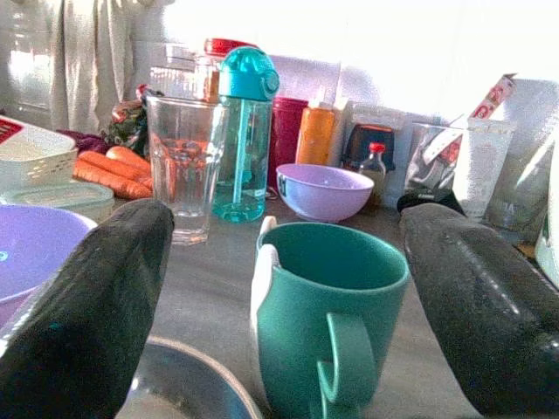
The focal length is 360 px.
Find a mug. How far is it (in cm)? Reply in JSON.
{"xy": [317, 362], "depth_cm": 15.3}
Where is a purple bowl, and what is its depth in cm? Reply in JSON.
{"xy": [325, 194], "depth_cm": 44.3}
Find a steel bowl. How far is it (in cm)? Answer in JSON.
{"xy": [179, 383], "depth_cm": 17.0}
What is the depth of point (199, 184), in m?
0.347
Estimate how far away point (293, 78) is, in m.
0.707
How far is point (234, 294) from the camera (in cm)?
29.8
